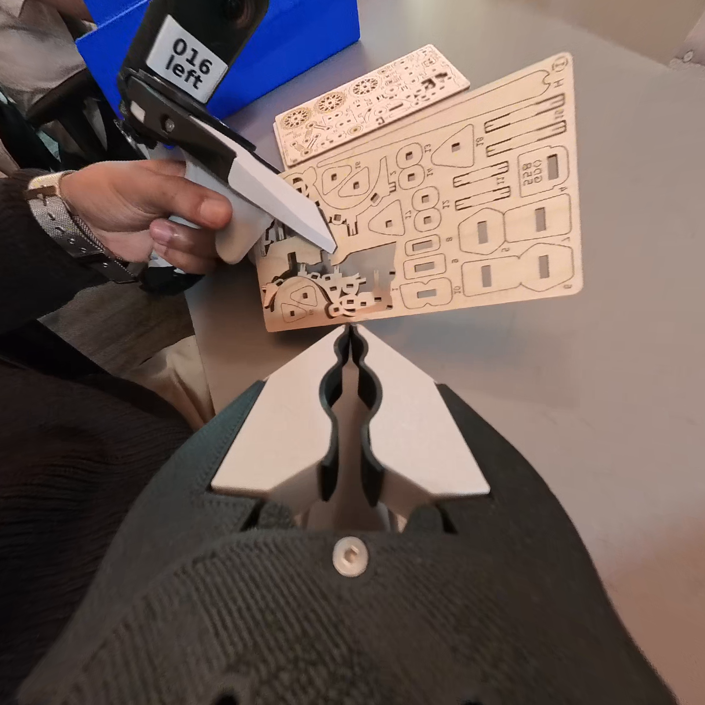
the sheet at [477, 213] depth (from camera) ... 0.13 metres
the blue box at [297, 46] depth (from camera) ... 0.33 metres
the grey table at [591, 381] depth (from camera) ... 0.14 metres
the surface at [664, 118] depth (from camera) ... 0.20 metres
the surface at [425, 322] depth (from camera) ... 0.18 metres
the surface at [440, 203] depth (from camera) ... 0.14 metres
